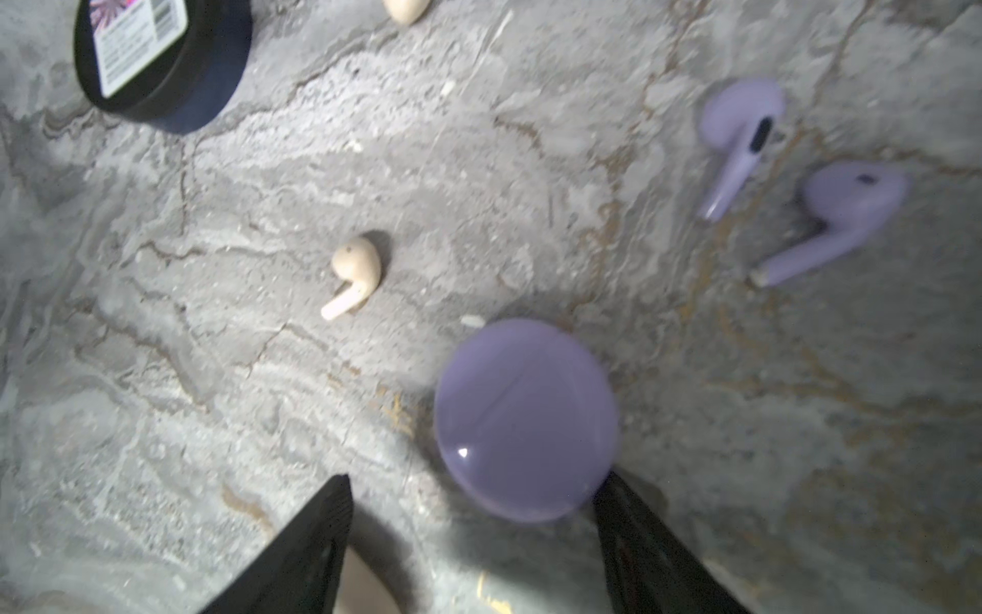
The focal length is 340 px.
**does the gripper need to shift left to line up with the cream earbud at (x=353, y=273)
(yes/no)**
Yes.

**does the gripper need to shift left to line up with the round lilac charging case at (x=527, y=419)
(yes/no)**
No.

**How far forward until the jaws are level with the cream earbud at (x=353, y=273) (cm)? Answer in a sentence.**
Along where the gripper points, the separation between its tips and the cream earbud at (x=353, y=273) is 4.5 centimeters.

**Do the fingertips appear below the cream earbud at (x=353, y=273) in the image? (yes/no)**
Yes.

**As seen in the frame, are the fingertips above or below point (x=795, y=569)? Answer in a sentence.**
The fingertips appear above point (x=795, y=569) in the frame.

